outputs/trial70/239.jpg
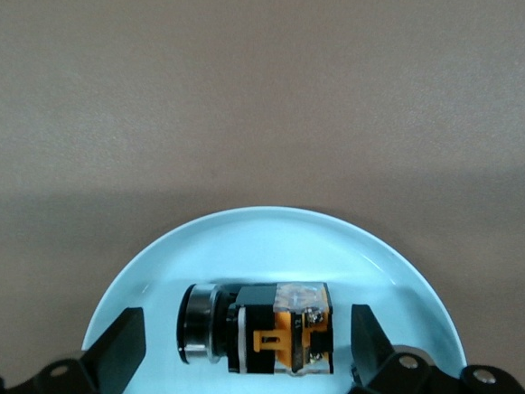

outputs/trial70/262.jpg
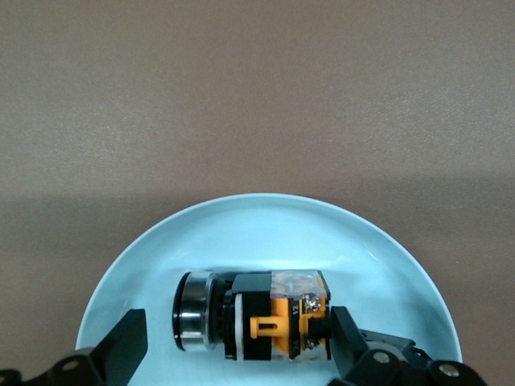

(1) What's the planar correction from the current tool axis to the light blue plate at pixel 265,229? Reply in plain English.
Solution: Shift 1.3 cm to the right and 4.6 cm up.
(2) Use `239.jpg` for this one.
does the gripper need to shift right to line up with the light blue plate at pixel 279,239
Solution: Yes.
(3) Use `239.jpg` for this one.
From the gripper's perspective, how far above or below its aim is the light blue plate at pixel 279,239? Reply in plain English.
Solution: Offset is 3.2 cm up.
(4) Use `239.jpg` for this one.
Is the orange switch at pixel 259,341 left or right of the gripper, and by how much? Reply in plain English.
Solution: My estimate is 0.5 cm to the right.
